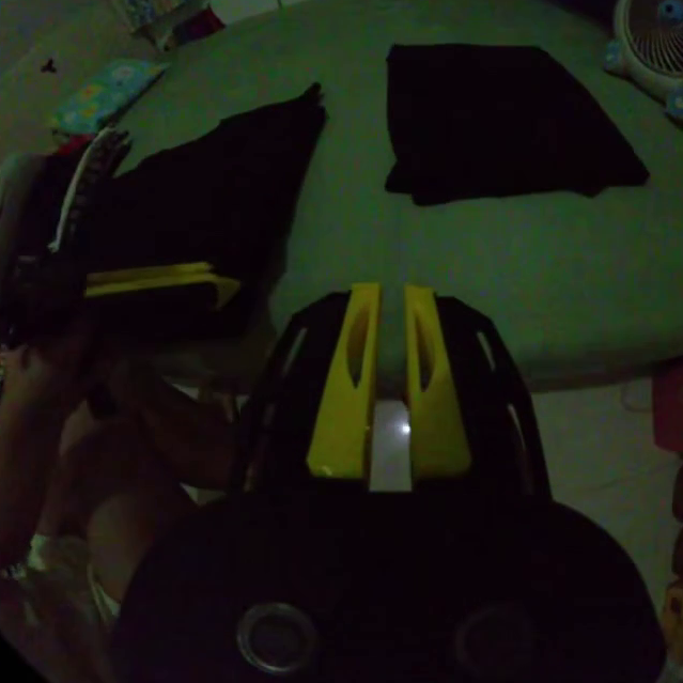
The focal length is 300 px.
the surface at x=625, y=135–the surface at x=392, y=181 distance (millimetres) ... 357
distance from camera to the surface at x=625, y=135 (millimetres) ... 228
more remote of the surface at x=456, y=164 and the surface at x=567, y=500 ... surface at x=567, y=500
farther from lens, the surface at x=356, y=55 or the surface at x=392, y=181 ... surface at x=356, y=55
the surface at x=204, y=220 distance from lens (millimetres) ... 408
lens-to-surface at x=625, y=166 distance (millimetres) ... 213
